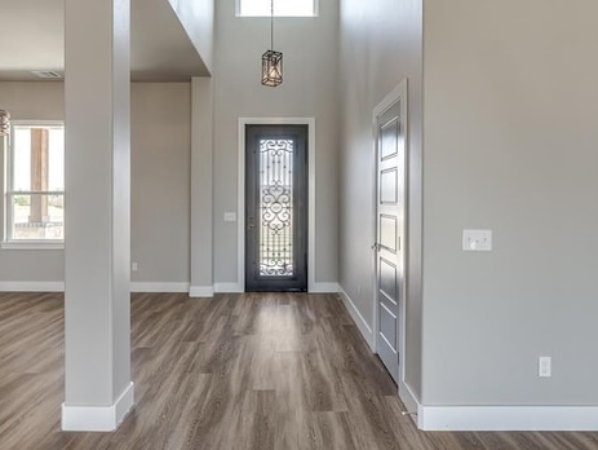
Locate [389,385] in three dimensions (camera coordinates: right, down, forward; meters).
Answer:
(0.64, 1.16, 3.19)

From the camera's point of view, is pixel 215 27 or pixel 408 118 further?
pixel 215 27

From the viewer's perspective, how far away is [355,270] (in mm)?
4999

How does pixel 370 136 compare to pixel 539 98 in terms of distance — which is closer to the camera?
pixel 539 98

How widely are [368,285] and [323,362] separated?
97cm

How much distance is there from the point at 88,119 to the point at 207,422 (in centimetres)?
192

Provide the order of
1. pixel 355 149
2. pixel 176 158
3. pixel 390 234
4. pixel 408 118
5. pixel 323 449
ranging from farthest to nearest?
pixel 176 158, pixel 355 149, pixel 390 234, pixel 408 118, pixel 323 449

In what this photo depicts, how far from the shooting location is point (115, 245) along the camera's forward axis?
246 centimetres

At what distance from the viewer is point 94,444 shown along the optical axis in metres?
2.32

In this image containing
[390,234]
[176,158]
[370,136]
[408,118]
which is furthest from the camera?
[176,158]

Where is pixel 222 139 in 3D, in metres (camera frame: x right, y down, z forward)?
(-1.13, -1.26, 6.13)

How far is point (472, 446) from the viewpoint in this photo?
245 cm

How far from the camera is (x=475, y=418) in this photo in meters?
2.61

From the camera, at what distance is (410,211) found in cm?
282

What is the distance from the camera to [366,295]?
438 centimetres

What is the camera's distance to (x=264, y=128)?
6.20m

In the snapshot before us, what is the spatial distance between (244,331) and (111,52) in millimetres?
3006

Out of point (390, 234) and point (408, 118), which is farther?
point (390, 234)

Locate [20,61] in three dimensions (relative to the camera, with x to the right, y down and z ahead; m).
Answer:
(-3.46, -2.02, 4.98)

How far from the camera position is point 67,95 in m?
2.35

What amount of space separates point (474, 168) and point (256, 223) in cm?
408

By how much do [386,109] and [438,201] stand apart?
3.99 ft

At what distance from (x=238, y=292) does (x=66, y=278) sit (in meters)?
3.91
